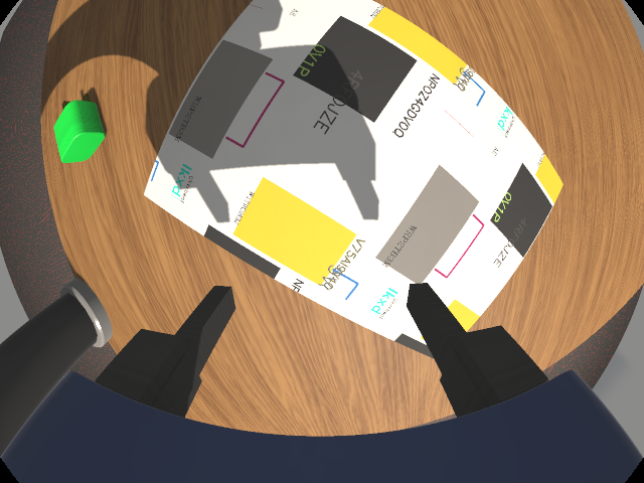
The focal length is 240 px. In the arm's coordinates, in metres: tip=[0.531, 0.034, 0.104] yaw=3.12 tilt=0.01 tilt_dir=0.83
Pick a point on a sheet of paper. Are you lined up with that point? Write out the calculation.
Sheet of paper: pixel (355, 163)
Where the gripper would land: (321, 258)
Offset right in the picture ≈ 0.023 m
Offset up in the picture ≈ 0.063 m
Picture right, in the arm's axes = (cos(yaw), sin(yaw)) = (cos(3.12), sin(3.12)) = (-1.000, 0.022)
Picture up, in the arm's axes = (-sin(yaw), cos(yaw)) = (-0.022, -1.000)
Move = offset right · picture right + offset up · picture up = 0.023 · (-1.000, 0.022) + 0.063 · (-0.022, -1.000) = (-0.024, -0.062) m
New position = tip + move = (0.531, 0.034) + (-0.024, -0.062) = (0.507, -0.028) m
Length of the move = √((-0.024)² + (-0.062)²) = 0.066 m
Lined up (within 0.02 m)? 0.066 ≥ 0.02, so no
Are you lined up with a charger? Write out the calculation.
Charger: pixel (82, 131)
Where the gripper would land: (321, 258)
Offset right in the picture ≈ -0.179 m
Offset up in the picture ≈ 0.111 m
Picture right, in the arm's axes = (cos(yaw), sin(yaw)) = (cos(3.12), sin(3.12)) = (-1.000, 0.022)
Picture up, in the arm's axes = (-sin(yaw), cos(yaw)) = (-0.022, -1.000)
Move = offset right · picture right + offset up · picture up = -0.179 · (-1.000, 0.022) + 0.111 · (-0.022, -1.000) = (0.177, -0.115) m
New position = tip + move = (0.531, 0.034) + (0.177, -0.115) = (0.708, -0.081) m
Length of the move = √(0.177² + (-0.115)²) = 0.211 m
Lined up (within 0.02 m)? 0.211 ≥ 0.02, so no
